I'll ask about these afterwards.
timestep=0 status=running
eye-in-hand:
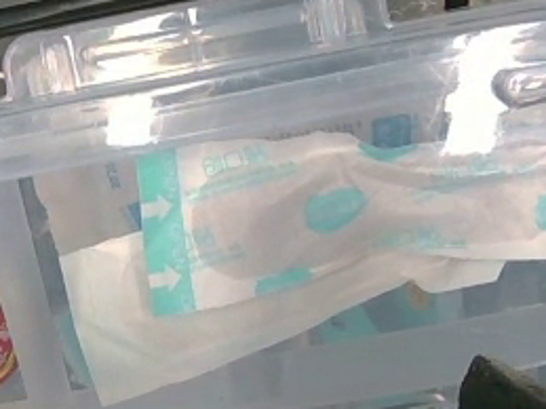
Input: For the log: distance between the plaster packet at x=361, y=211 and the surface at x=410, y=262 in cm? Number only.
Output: 1.4
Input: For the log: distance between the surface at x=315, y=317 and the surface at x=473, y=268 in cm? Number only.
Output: 3.1
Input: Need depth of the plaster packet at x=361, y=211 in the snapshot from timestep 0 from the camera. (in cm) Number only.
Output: 15.8
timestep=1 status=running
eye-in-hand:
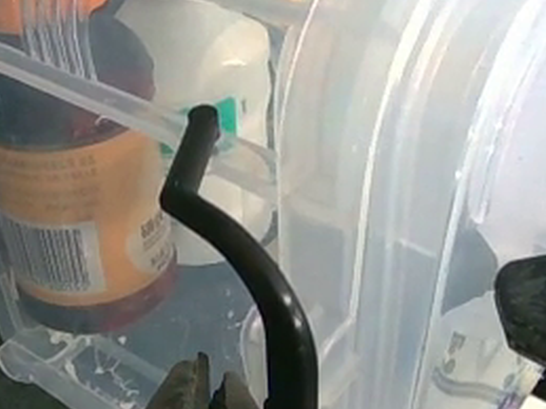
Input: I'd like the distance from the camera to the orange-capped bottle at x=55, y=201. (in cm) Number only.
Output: 18.8
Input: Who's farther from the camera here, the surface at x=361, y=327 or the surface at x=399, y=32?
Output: surface at x=361, y=327
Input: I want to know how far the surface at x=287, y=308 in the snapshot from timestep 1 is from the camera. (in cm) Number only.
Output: 11.0
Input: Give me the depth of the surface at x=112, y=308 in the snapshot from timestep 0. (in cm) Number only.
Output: 15.9
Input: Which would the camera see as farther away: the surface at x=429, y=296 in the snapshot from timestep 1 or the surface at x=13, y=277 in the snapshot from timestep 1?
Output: surface at x=13, y=277 in the snapshot from timestep 1
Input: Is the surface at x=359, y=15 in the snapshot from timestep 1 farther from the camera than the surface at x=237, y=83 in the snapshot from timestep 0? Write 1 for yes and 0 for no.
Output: 0
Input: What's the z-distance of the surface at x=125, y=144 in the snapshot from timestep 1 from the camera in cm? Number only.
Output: 17.1
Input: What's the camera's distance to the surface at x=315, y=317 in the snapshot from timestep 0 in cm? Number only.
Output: 16.1
